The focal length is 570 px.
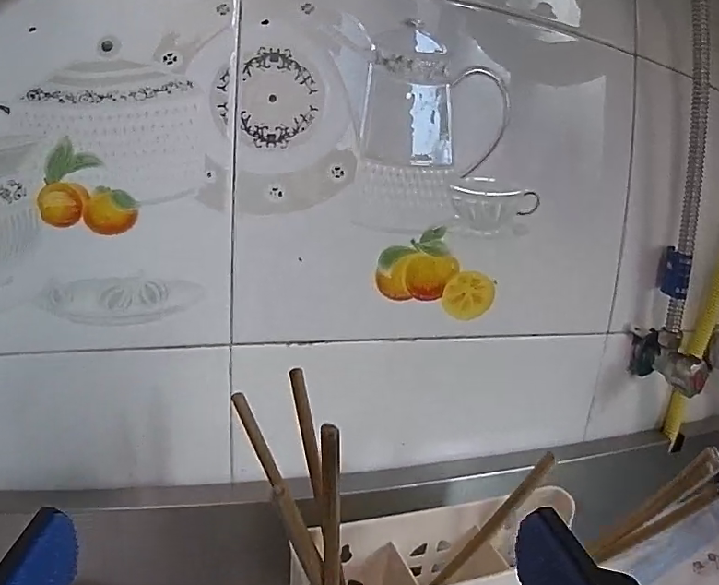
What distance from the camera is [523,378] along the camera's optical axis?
0.462m

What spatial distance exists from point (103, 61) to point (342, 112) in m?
0.156

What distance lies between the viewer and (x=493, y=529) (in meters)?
0.262

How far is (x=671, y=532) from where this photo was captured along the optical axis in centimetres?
52.6

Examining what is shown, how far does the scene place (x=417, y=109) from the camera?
0.377 m

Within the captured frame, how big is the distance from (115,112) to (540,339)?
36.2 centimetres

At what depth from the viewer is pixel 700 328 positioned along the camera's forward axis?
506 mm

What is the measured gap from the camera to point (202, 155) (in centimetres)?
33.9

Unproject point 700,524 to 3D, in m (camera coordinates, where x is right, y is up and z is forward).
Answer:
(0.406, -0.253, 0.536)

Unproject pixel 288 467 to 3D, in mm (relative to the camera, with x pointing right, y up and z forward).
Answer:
(-53, -131, 411)

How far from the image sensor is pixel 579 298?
461 millimetres

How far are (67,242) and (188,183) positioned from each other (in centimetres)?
8.5

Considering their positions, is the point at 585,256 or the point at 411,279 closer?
the point at 411,279

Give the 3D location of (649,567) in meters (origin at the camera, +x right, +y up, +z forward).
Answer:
(0.302, -0.265, 0.472)

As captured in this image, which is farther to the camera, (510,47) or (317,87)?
(510,47)

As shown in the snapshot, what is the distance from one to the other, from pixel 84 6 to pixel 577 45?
0.360 metres

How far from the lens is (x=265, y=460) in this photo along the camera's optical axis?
29.2 cm

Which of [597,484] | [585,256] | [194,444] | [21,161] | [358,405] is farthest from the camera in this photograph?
[597,484]

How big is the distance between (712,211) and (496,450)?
32.7 centimetres

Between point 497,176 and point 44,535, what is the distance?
382 mm

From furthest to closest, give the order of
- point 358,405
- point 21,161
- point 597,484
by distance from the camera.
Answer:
1. point 597,484
2. point 358,405
3. point 21,161

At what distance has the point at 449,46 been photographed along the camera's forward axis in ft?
1.225

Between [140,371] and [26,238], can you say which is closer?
[26,238]
